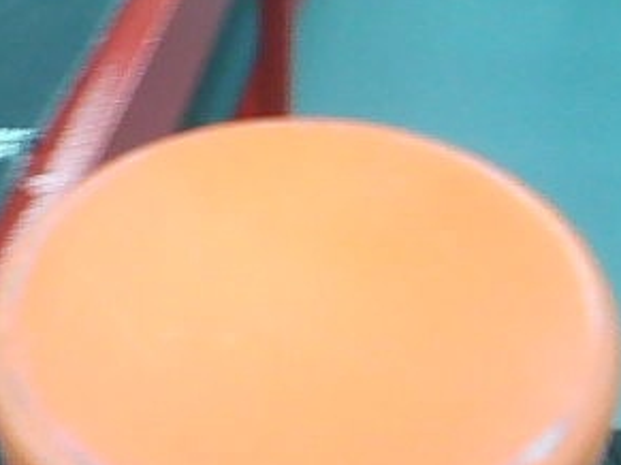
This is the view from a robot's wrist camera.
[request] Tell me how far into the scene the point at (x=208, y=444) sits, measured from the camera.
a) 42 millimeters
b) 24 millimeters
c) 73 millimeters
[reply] c) 73 millimeters
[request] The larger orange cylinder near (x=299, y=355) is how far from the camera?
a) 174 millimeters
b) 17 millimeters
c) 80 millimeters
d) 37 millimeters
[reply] c) 80 millimeters
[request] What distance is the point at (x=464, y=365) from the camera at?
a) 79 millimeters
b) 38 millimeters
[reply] a) 79 millimeters
